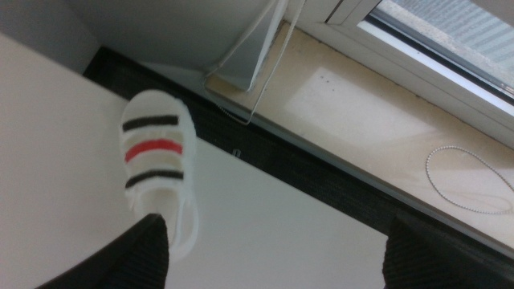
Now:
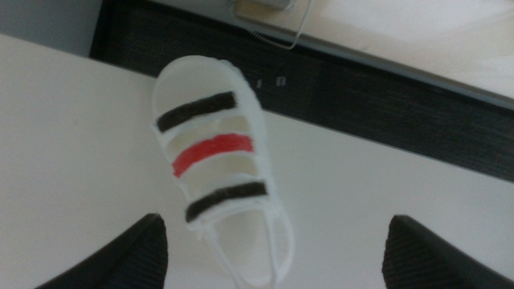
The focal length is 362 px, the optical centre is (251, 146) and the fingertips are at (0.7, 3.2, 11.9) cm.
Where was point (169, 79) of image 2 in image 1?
[138, 101]
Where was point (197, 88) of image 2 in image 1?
[155, 109]
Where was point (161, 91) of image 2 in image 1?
[131, 107]
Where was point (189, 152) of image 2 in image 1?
[139, 146]
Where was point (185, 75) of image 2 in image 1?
[149, 100]
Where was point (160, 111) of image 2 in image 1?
[126, 118]
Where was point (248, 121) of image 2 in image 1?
[184, 135]
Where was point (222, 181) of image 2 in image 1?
[156, 165]
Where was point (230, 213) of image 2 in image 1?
[156, 186]
